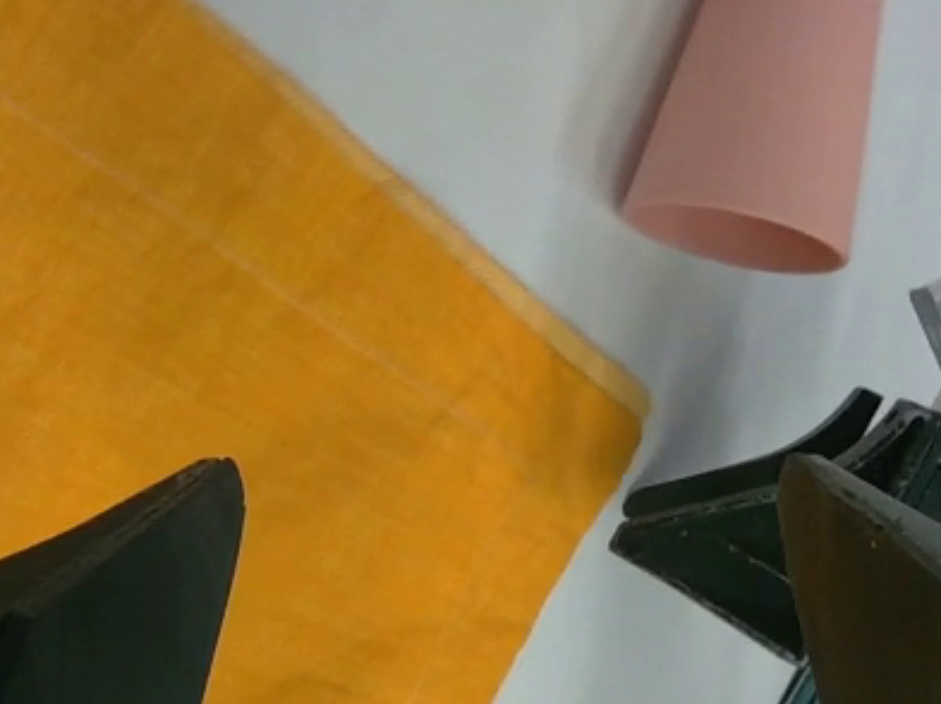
**Question:** From the wrist camera's view, on which side of the gripper, right or left, could another object sit without sharing the pink cup at (745,180)'s side?
**Answer:** Left

**Question:** Camera's-eye view: which sideways move, right or left, would risk hitting the pink cup at (745,180)?
**Answer:** Right

